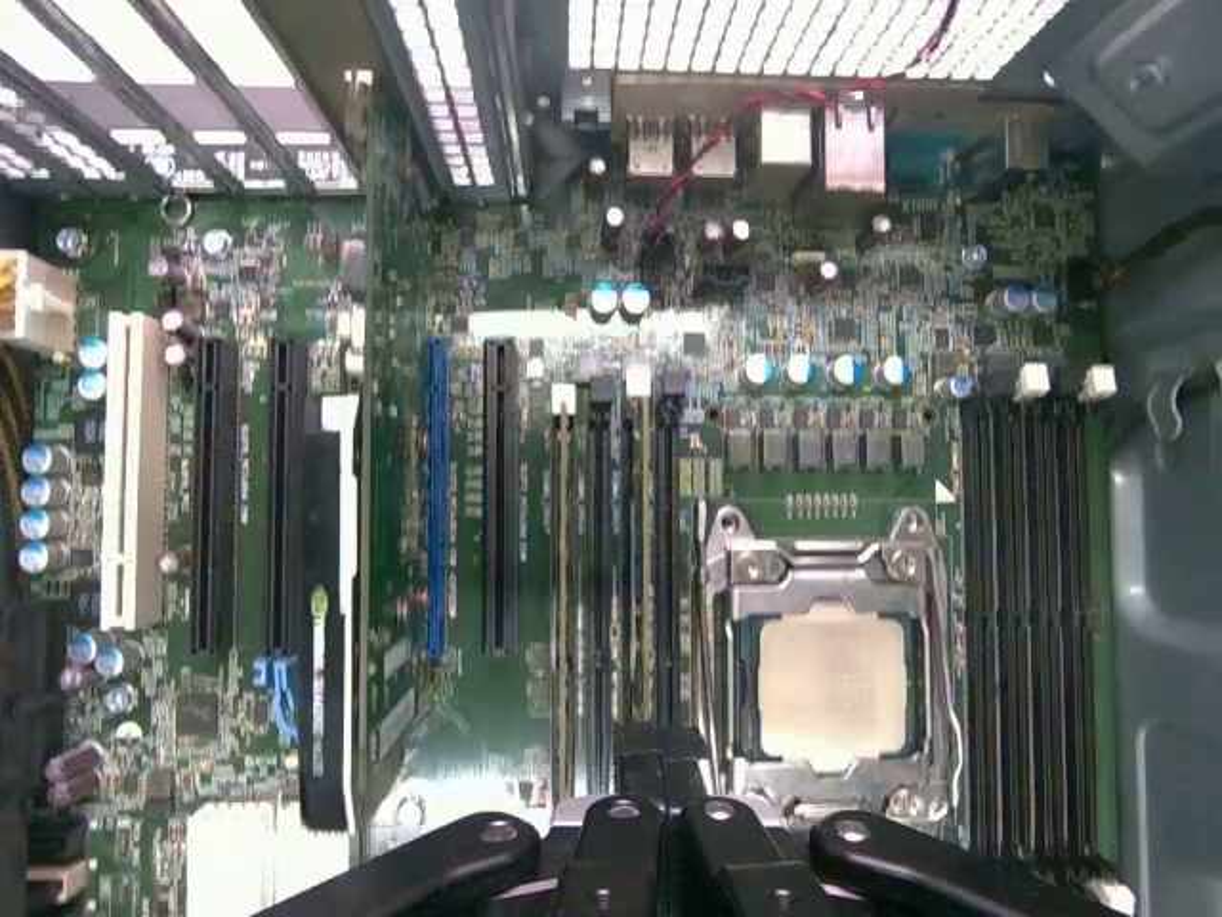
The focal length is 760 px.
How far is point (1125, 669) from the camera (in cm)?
22.6
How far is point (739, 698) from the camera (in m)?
0.219
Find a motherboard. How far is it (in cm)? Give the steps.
Location: (440, 497)
Opposite edges: (40, 527), (1103, 453)
Size in the image = √((1103 - 40)² + (527 - 453)²) = 1066 px
True size ≈ 31.3 cm
Depth = focal length × true size / size in the image = 760 × 31.3 / 1066 = 22.3 cm
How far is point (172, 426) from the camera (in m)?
0.218
